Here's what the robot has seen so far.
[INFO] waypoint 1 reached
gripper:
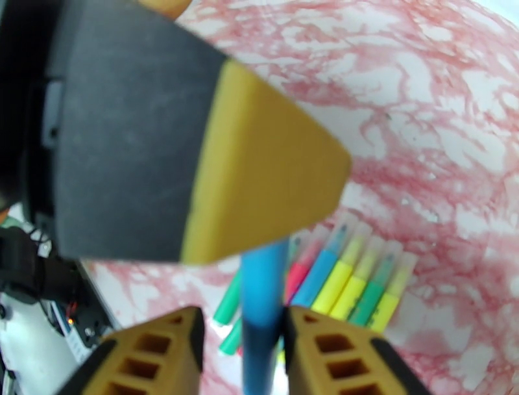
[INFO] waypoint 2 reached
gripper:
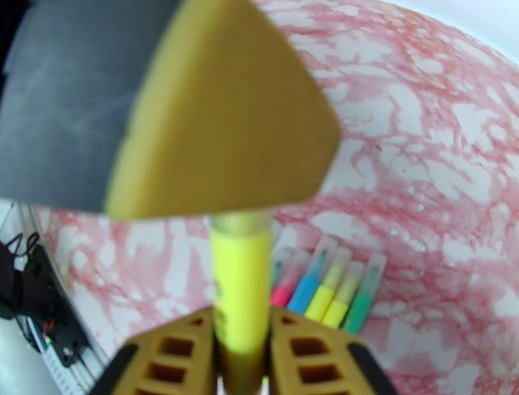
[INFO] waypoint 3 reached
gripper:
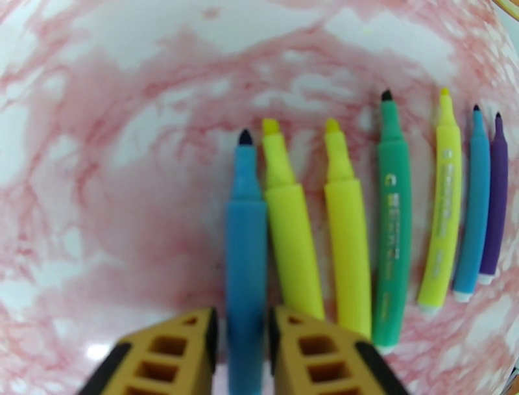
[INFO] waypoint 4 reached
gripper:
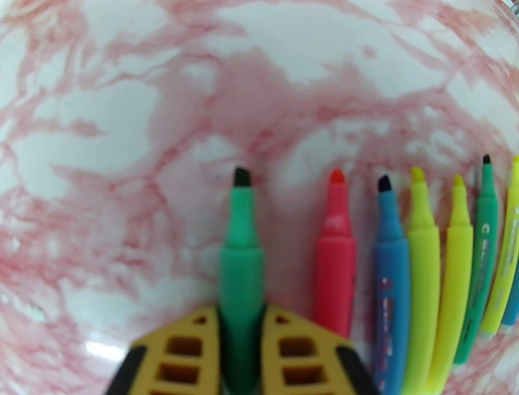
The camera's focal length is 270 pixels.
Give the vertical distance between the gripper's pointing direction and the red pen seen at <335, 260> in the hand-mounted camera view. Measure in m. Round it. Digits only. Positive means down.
-0.02
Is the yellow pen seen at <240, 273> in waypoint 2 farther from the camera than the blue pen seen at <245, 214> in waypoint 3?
no
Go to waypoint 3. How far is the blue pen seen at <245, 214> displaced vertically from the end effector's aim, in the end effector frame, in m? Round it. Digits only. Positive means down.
-0.03
